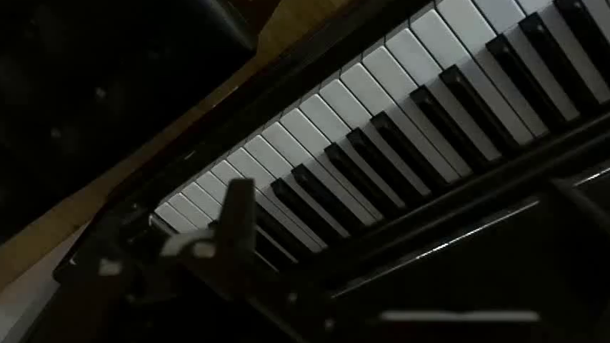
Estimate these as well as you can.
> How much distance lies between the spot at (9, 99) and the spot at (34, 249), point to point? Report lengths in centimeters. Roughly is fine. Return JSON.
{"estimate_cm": 107}
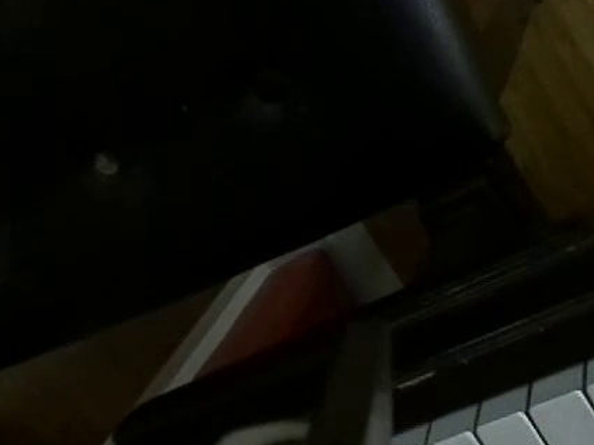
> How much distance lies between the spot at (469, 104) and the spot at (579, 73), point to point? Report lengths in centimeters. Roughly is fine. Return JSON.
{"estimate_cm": 48}
